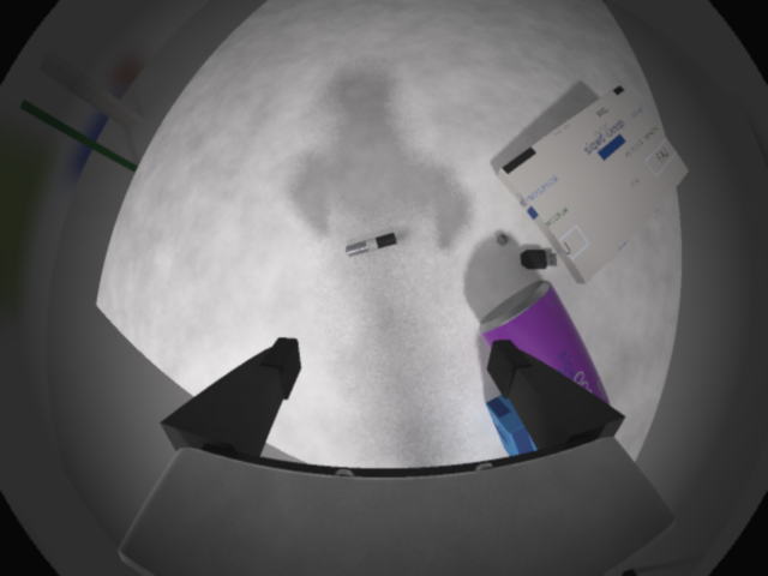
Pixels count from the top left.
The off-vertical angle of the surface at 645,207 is 79 degrees.
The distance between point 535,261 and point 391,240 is 13cm.
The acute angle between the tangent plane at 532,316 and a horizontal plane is 7 degrees.
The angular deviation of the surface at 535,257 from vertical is 88 degrees.
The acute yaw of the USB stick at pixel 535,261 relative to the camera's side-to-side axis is 0 degrees.
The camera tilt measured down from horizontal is 80 degrees.
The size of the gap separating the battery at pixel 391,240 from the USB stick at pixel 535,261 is 11cm.
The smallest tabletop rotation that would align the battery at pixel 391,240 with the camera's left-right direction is 14 degrees.
